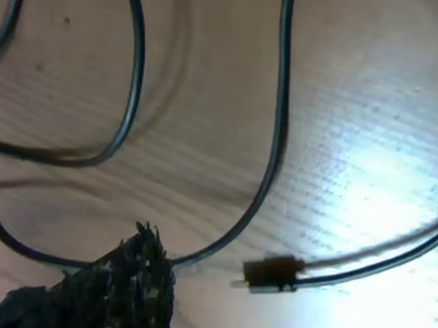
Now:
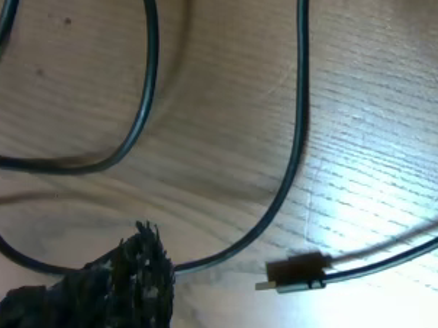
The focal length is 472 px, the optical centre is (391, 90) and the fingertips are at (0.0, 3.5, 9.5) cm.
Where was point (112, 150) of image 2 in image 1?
[104, 145]
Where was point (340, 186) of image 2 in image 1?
[315, 196]
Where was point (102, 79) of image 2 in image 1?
[97, 78]
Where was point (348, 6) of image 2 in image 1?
[330, 24]
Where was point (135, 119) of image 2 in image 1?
[124, 118]
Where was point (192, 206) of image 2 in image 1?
[177, 204]
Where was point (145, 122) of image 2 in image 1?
[133, 121]
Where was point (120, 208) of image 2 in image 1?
[111, 201]
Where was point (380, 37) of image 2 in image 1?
[359, 56]
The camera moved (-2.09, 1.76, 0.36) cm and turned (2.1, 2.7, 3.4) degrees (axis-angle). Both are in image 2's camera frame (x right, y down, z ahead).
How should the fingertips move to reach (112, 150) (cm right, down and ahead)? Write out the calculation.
Same point in image 1: (104, 145)
Lens distortion: small
Without the rotation = (104, 145) rotated by (-2.1, -2.7, -3.4) degrees = (75, 183)
Shift in x = 75 - 112 = -37 px
Pixels from centre = 75 - 391 = -316 px
Depth = (focal length · move right - pixels from centre · move ahead) / shift = (472 · (-2.09) - (-316) · 0.36) / (-37) = (-986.48 - (-113.76)) / (-37) = -872.72 / (-37) = 23.6 cm
Right of the camera = (x - centre x) · depth / focal length = (112 - 391) · 23.6 / 472 = -14.0 cm
Down from the camera = (y - centre y) · depth / focal length = (150 - 90) · 23.6 / 472 = 3.0 cm
From the fingertips = (right, down, depth) - fingertips = (-14.0, 3.0, 23.6) - (0.0, 3.5, 9.5) = (-14.0, -0.5, 14.1) cm
Would the fingertips close on that exact spot? no
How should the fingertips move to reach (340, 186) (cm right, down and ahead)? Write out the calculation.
Same point in image 1: (315, 196)
Lens distortion: small
Without the rotation = (315, 196) rotated by (-2.1, -2.7, -3.4) degrees = (298, 220)
Shift in x = 298 - 340 = -42 px
Pixels from centre = 298 - 391 = -93 px
Depth = (focal length · move right - pixels from centre · move ahead) / shift = (472 · (-2.09) - (-93) · 0.36) / (-42) = (-986.48 - (-33.48)) / (-42) = -953 / (-42) = 22.7 cm
Right of the camera = (x - centre x) · depth / focal length = (340 - 391) · 22.7 / 472 = -2.5 cm
Down from the camera = (y - centre y) · depth / focal length = (186 - 90) · 22.7 / 472 = 4.6 cm
From the fingertips = (right, down, depth) - fingertips = (-2.5, 4.6, 22.7) - (0.0, 3.5, 9.5) = (-2.5, 1.1, 13.2) cm
Would the fingertips close on that exact spot? no
